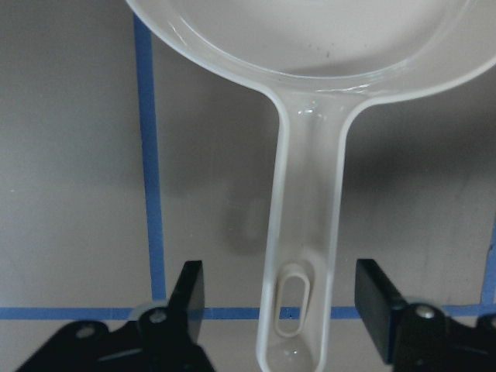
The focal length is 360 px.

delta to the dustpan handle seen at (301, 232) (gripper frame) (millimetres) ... 11 to the right, 13 up, 17 forward
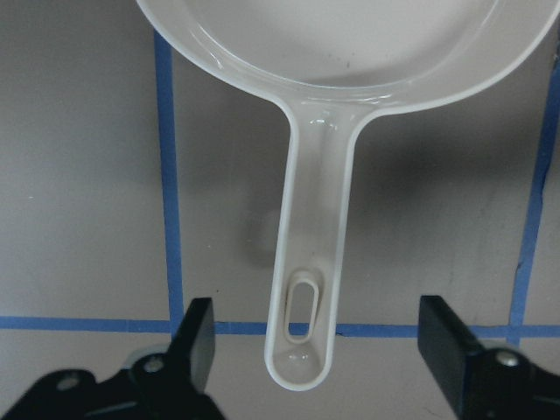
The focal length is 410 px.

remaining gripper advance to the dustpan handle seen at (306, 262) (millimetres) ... 40
